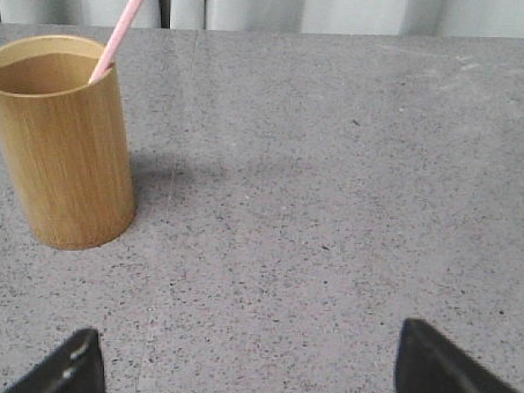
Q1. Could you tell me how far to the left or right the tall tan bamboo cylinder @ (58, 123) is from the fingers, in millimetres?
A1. 117 mm left or so.

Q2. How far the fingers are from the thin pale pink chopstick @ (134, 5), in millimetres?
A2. My estimate: 270 mm.

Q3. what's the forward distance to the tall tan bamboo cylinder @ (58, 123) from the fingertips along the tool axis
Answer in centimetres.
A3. Approx. 23.5 cm.

